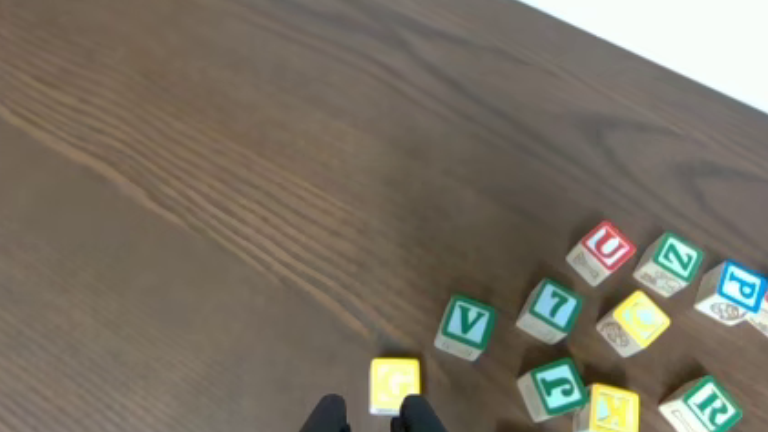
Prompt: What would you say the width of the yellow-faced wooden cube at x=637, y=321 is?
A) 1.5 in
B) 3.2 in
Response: A

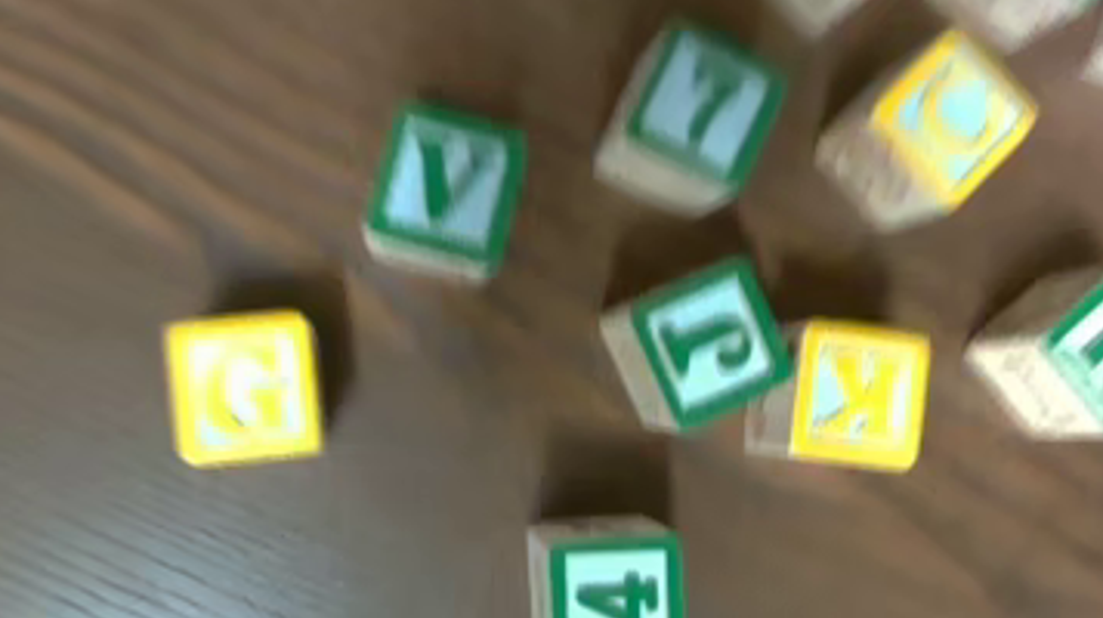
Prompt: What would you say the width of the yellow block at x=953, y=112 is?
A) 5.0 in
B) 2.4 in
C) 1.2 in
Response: C

